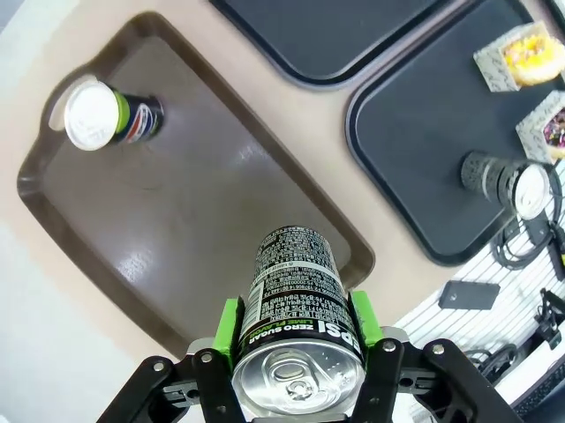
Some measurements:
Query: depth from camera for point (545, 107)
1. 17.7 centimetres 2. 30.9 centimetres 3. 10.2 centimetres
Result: 2. 30.9 centimetres
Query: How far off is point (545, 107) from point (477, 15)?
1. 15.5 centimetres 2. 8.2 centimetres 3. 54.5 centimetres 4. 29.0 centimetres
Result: 1. 15.5 centimetres
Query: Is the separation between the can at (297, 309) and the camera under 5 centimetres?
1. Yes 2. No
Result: 2. No
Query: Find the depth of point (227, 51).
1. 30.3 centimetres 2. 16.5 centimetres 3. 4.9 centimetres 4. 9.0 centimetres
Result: 1. 30.3 centimetres
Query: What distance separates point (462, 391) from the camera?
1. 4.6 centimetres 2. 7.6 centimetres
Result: 2. 7.6 centimetres
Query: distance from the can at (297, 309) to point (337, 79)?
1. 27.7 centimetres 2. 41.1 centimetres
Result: 1. 27.7 centimetres
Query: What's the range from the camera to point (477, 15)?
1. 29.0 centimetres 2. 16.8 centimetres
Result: 1. 29.0 centimetres
